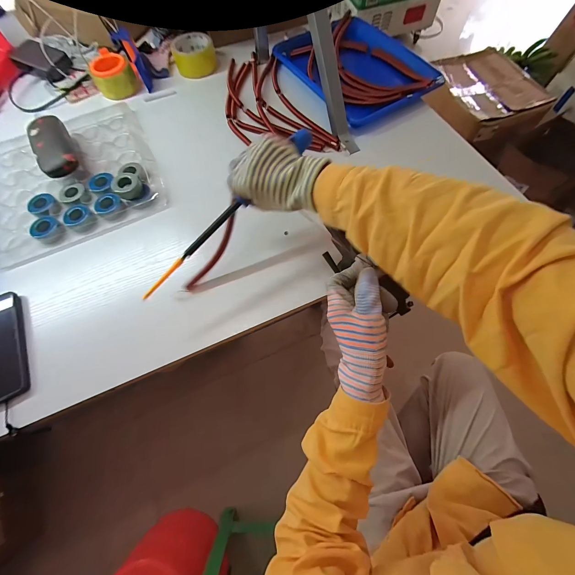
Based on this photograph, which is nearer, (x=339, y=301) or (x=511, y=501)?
(x=339, y=301)

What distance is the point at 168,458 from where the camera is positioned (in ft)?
3.389

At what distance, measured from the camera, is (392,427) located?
50.3cm

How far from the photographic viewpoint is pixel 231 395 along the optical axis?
1.172 m

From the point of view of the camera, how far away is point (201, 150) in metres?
0.557

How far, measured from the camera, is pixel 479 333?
0.715ft

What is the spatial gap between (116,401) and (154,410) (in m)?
0.150

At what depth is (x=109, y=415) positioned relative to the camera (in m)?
0.887

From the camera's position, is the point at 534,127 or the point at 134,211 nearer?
the point at 134,211

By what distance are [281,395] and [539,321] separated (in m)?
1.169

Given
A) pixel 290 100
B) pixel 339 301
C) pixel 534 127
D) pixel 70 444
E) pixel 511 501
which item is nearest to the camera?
pixel 339 301

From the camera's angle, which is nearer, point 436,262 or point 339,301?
point 436,262

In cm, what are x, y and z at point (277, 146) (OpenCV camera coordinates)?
(-1.2, -17.5, 32.1)

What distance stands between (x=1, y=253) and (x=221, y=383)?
2.893ft

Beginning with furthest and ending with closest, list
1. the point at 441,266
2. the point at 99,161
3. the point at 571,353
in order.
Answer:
the point at 99,161
the point at 441,266
the point at 571,353

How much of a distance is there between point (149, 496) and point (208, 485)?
223 mm

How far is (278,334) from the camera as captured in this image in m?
1.179

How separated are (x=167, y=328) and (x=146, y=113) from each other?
465 millimetres

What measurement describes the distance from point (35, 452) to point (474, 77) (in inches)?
87.13

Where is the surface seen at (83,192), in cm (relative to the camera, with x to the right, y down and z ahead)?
(-37.5, -17.4, 47.7)

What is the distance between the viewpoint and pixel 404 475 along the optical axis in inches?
18.35

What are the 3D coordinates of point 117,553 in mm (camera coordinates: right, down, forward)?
(-624, 980, 956)

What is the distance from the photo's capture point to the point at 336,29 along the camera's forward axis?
618mm
